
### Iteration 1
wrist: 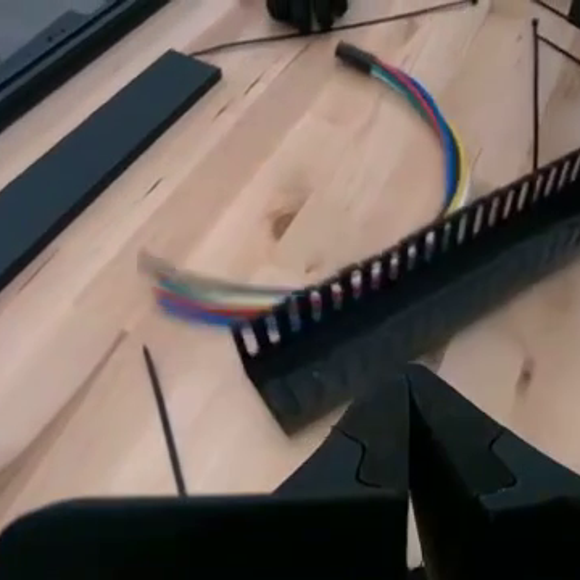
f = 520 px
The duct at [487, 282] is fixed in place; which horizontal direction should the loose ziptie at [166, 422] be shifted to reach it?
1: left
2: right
2: right
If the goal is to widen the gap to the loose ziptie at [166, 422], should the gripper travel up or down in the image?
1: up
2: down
1: up

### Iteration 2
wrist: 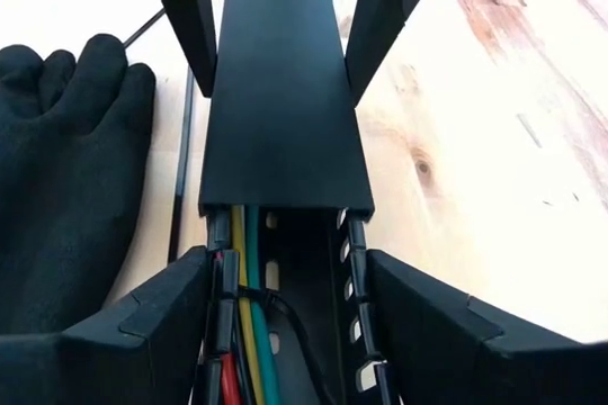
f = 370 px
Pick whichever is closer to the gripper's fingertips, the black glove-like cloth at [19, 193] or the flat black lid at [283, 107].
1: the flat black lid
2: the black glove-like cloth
1: the flat black lid
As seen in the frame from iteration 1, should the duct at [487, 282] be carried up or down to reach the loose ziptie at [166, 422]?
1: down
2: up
1: down
